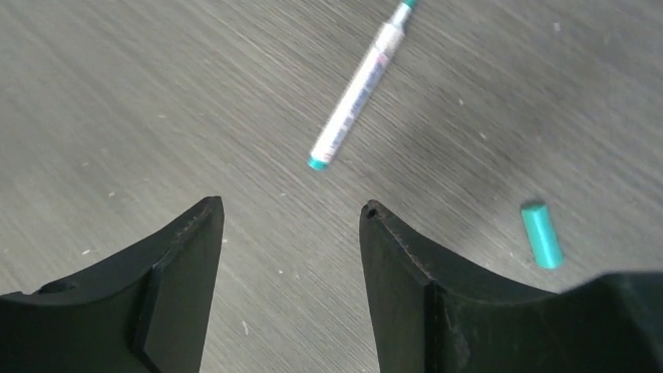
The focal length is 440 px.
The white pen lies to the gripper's right.
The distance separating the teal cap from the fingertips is 5.6 inches.
